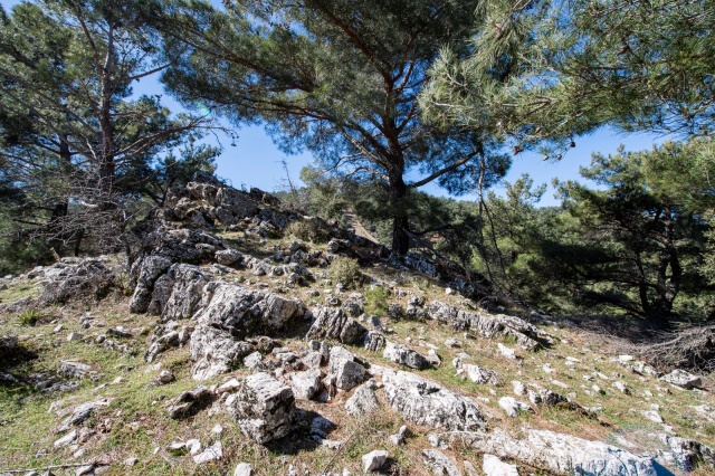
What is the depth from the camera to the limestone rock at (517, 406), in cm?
298.6
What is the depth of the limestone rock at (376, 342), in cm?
405.1
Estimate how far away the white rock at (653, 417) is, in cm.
323.2
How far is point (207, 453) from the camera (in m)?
2.174
